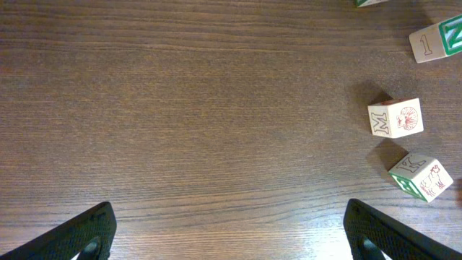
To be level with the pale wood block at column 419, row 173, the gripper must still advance 10.2 cm.
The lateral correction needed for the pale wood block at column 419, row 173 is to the right.
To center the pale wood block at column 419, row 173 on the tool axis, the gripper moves 17.2 cm to the right and 5.6 cm down.
